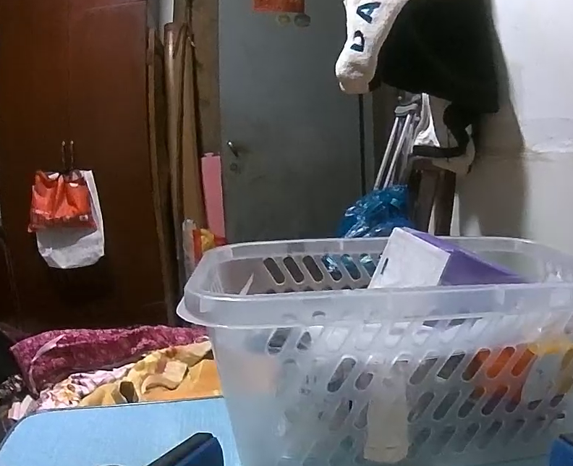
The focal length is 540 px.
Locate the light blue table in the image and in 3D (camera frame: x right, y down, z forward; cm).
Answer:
(110,433), at (-14.5, 15.1, 39.2)

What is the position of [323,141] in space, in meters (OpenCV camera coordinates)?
(0.181, -0.482, 2.815)

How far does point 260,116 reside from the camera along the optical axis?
2.731 m

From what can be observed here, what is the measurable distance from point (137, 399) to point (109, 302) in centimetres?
156.7

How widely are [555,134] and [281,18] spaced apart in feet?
6.147

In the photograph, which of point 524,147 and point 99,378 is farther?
point 524,147

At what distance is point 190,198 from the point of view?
2725mm

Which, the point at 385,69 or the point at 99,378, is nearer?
the point at 99,378

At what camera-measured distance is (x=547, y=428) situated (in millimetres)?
311

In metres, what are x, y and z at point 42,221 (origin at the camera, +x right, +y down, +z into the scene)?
(-1.109, -0.084, 2.273)

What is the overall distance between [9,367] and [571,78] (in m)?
1.505

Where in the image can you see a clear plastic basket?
(270, 303)

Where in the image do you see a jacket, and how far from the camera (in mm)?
[414,14], 1306 mm

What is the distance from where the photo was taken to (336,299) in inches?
10.92

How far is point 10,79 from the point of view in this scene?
2.236 m

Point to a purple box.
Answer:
[480, 270]

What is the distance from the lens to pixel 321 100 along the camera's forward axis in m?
2.783

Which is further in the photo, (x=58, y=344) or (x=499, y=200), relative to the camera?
(x=499, y=200)

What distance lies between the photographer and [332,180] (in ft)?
9.350

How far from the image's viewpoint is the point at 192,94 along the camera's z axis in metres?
2.751

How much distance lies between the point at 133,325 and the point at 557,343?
236.4 centimetres
